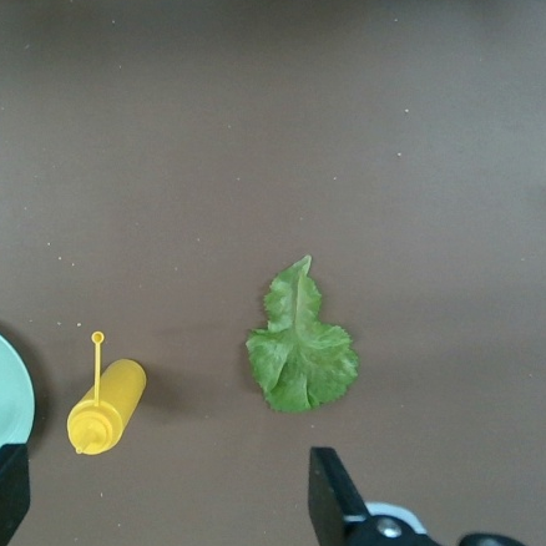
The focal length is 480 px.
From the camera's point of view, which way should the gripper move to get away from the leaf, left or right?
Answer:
left
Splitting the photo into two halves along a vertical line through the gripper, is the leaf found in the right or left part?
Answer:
right
